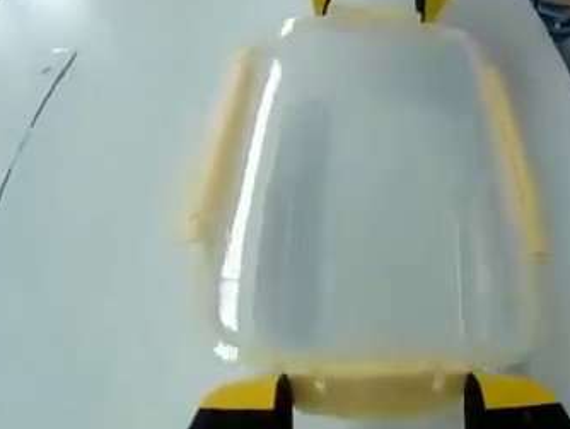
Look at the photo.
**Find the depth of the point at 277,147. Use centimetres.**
It's 25.3 cm away.

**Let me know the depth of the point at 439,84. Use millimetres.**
I'd estimate 264 mm.

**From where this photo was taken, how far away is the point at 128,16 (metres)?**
About 0.380 m from the camera.

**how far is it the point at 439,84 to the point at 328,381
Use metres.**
I'd say 0.252 m.

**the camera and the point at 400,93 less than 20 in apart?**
yes

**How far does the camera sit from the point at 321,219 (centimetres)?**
It's roughly 22.4 cm from the lens.

